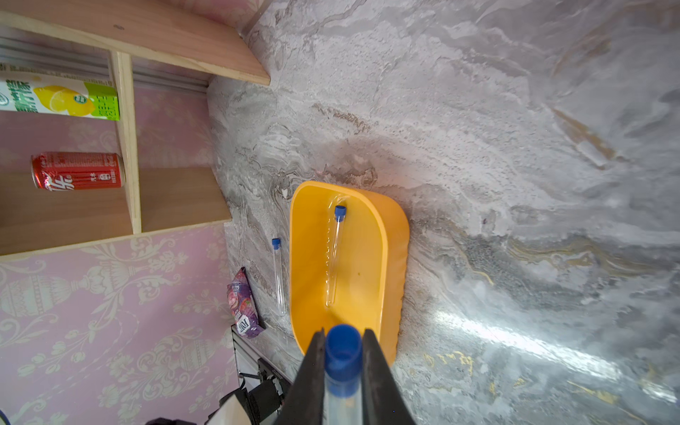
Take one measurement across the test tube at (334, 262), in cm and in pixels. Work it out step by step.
Actual size ≈ 16.3 cm
Endpoints: (330, 306), (341, 205)
Size in the image = √((341 - 330)² + (306 - 205)²) = 102 px
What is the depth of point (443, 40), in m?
0.226
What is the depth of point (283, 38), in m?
0.406
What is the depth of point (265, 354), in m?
0.625
